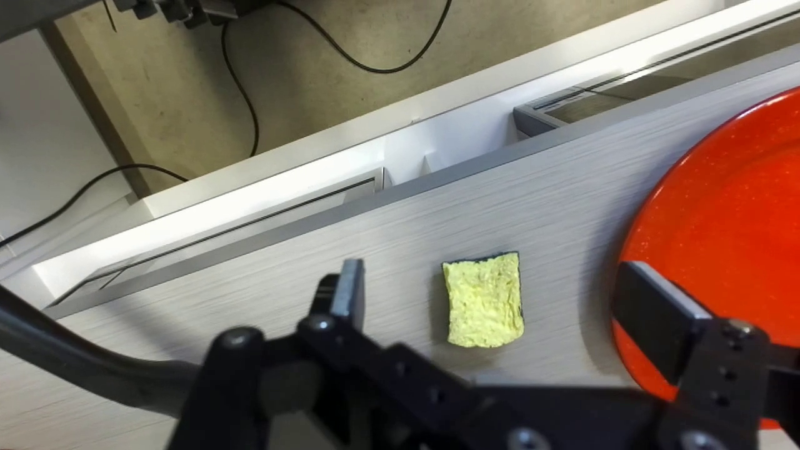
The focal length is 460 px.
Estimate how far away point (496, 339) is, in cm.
32.5
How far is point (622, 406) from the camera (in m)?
0.092
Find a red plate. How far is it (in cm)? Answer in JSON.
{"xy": [715, 232], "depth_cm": 31.4}
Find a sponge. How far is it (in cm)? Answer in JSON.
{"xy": [487, 324], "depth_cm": 32.4}
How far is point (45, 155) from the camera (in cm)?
99.4
